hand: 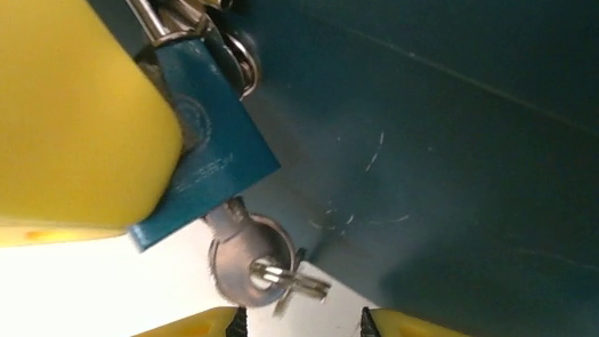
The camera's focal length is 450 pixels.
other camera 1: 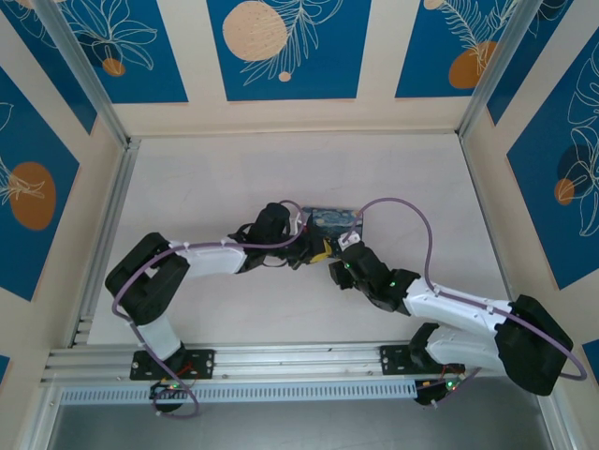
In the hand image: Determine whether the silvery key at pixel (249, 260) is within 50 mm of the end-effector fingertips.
yes

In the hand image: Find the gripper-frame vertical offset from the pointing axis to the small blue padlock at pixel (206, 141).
up 46 mm

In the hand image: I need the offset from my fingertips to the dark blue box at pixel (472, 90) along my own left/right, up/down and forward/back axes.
right 21 mm, up 56 mm and back 13 mm

